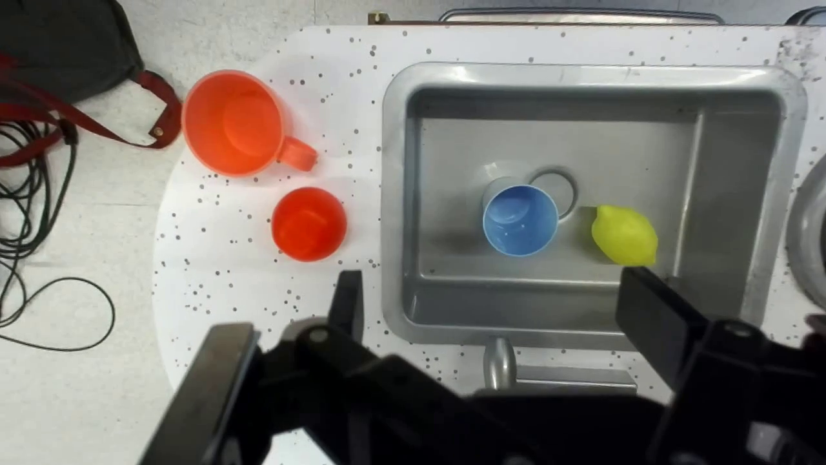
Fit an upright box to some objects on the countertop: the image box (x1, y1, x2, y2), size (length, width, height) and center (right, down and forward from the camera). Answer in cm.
red cup: [271, 187, 347, 262]; [4.3, 4.1, 3.4]; [-6.4, -0.7, 30.0] cm
red cup: [182, 70, 317, 176]; [6.5, 6.0, 4.3]; [-9.4, -6.5, 28.5] cm

